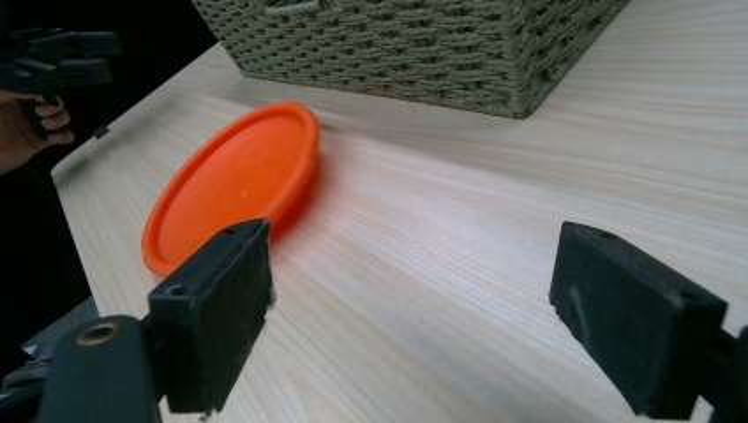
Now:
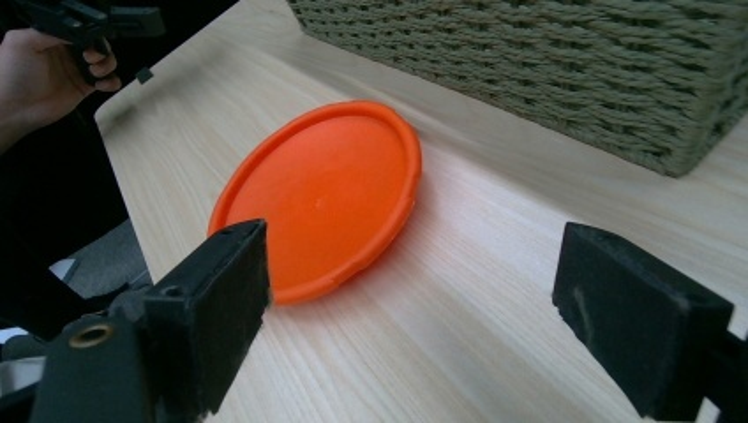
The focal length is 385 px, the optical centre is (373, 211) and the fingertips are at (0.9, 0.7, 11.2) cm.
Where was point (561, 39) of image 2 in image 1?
[413, 21]
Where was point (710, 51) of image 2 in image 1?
[496, 2]
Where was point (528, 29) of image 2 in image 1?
[391, 20]
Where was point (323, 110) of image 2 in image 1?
[244, 118]
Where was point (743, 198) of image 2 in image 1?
[569, 122]
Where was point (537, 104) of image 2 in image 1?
[416, 84]
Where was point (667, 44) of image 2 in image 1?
[474, 4]
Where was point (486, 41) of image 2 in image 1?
[367, 39]
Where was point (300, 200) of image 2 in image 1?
[228, 195]
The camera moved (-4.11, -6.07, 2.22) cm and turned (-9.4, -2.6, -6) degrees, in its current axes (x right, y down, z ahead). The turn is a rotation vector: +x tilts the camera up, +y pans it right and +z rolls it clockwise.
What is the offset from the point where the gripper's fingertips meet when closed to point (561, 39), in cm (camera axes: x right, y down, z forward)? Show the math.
In image 1: (413, 21)
Lens distortion: small
Corrected for the turn = (413, 21) rotated by (9.4, 2.6, 6) degrees = (461, -60)
Parallax in x = 461 - 561 = -100 px
Pixels from centre = 461 - 373 = 88 px
Depth = (focal length × move right - pixels from centre × move ahead) / parallax = (385 × (-4.11) - 88 × 2.22) / (-100) = (-1582.35 - 195.36) / (-100) = -1777.71 / (-100) = 17.8 cm
Right of the camera = (x - centre x) × depth / focal length = (561 - 373) × 17.8 / 385 = 8.7 cm
Down from the camera = (y - centre y) × depth / focal length = (39 - 211) × 17.8 / 385 = -8.0 cm
Offset = (right, down, depth) - fingertips = (8.7, -8.0, 17.8) - (0.9, 0.7, 11.2) = (7.8, -8.7, 6.6) cm
Would the fingertips close on that exact spot? no
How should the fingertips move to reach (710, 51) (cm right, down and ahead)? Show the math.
In image 1: (496, 2)
Lens distortion: small
Corrected for the turn = (496, 2) rotated by (9.4, 2.6, 6) degrees = (558, -76)
Parallax in x = 558 - 710 = -152 px
Pixels from centre = 558 - 373 = 185 px
Depth = (focal length × move right - pixels from centre × move ahead) / parallax = (385 × (-4.11) - 185 × 2.22) / (-152) = (-1582.35 - 410.7) / (-152) = -1993.05 / (-152) = 13.1 cm
Right of the camera = (x - centre x) × depth / focal length = (710 - 373) × 13.1 / 385 = 11.5 cm
Down from the camera = (y - centre y) × depth / focal length = (51 - 211) × 13.1 / 385 = -5.4 cm
Offset = (right, down, depth) - fingertips = (11.5, -5.4, 13.1) - (0.9, 0.7, 11.2) = (10.6, -6.1, 1.9) cm
Would the fingertips close on that exact spot? no
